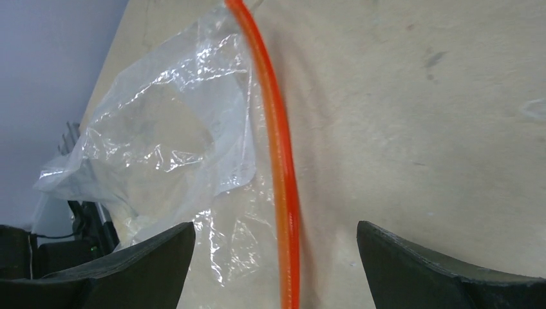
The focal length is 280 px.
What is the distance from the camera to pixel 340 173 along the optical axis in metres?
0.194

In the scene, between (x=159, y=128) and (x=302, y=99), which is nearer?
(x=302, y=99)

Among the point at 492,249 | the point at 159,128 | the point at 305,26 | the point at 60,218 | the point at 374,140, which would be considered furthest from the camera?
the point at 60,218

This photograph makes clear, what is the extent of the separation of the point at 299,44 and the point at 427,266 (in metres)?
0.195

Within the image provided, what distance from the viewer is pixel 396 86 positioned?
177mm

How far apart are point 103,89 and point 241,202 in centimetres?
38.4

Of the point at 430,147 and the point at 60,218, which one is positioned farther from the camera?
the point at 60,218

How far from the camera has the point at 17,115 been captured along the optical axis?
19.17 inches

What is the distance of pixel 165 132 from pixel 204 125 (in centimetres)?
7.3

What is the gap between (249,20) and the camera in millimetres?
246

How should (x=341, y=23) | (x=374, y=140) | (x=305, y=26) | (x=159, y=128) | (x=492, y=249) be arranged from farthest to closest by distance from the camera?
1. (x=159, y=128)
2. (x=305, y=26)
3. (x=341, y=23)
4. (x=374, y=140)
5. (x=492, y=249)

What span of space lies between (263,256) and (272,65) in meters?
0.162

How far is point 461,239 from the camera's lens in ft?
0.485

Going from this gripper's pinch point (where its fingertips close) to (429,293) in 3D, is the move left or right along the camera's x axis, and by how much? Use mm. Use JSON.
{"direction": "right", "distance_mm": 44}

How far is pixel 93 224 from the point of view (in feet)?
1.362

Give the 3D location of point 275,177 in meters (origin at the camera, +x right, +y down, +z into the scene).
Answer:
(-0.002, 0.015, 0.219)

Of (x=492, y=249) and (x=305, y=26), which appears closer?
(x=492, y=249)

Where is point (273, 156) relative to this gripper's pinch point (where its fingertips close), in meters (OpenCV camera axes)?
(-0.001, -0.037, 0.076)

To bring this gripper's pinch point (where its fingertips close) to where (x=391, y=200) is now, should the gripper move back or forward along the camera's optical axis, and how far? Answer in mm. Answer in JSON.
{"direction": "forward", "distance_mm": 26}

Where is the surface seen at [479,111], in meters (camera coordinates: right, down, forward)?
(0.109, -0.025, 0.149)

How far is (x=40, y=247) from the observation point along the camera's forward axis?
1.141 feet

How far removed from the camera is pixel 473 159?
14.8cm

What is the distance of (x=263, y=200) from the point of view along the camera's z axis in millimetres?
234

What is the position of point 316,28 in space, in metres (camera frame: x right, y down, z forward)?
(0.031, -0.102, 0.221)

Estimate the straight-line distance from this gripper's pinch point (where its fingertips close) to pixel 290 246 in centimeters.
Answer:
6.3

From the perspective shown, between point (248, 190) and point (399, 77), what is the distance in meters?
0.147

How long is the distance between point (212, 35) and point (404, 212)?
248 millimetres
